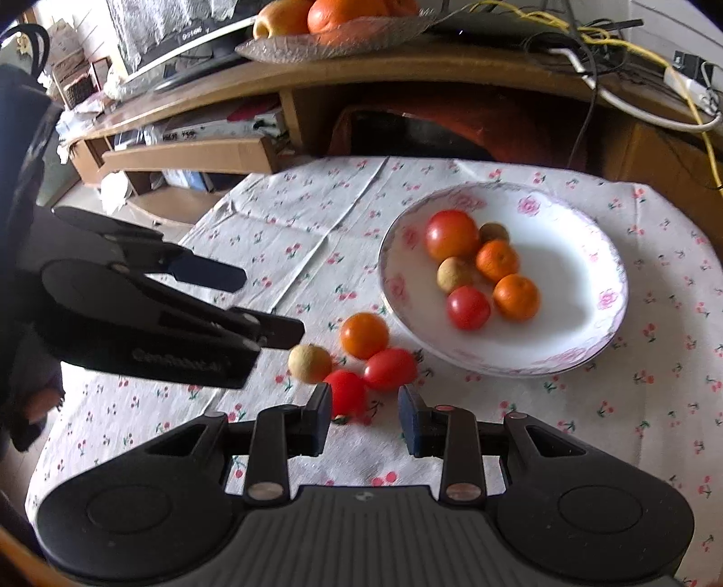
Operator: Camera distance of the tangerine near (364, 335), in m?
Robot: 0.208
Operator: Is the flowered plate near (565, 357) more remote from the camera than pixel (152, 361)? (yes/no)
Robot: Yes
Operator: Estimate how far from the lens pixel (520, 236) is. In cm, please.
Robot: 25.5
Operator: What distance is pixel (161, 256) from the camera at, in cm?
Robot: 16.1
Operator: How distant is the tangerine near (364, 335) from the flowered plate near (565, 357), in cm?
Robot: 12.5
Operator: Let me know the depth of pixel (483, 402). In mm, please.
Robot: 195
